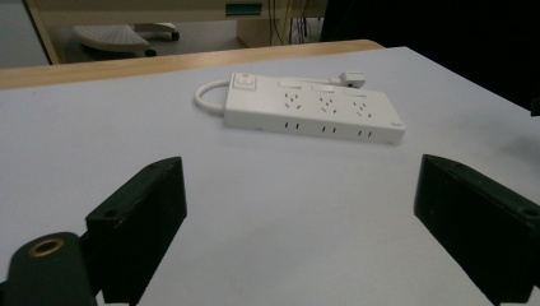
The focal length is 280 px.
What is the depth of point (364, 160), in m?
0.309
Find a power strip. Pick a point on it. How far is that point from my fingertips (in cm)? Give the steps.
Where the fingertips would meet: at (293, 171), depth ≈ 11.4 cm
Power strip: at (277, 105), depth ≈ 31.9 cm
Forward = object depth - fingertip depth = 31.9 - 11.4 = 20.5 cm
Right of the fingertips ≈ -0.2 cm
Down from the fingertips ≈ -6.3 cm
Straight-line distance = √(forward² + right² + down²) = √(20.5² + (-0.2)² + (-6.3)²) = 21.4 cm
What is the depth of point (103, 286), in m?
0.064
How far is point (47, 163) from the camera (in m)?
0.243
